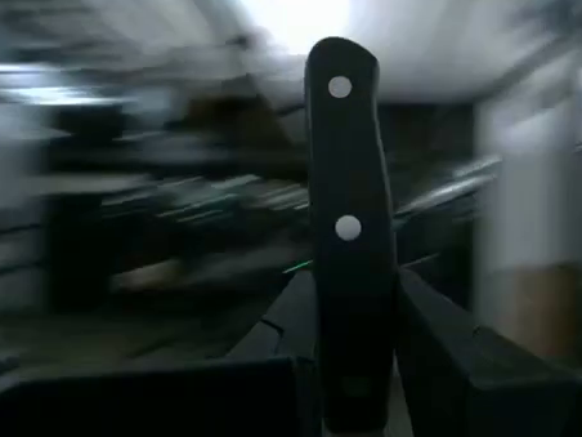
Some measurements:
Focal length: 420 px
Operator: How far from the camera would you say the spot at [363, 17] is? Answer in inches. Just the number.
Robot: 123.9
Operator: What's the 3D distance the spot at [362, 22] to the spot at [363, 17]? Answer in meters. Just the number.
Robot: 0.062
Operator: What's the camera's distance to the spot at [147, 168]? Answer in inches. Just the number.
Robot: 153.3
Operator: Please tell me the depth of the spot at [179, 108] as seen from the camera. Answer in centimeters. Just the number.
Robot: 392.6
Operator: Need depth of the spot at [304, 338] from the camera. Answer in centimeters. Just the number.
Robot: 7.0
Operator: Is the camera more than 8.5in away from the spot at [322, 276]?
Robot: nope
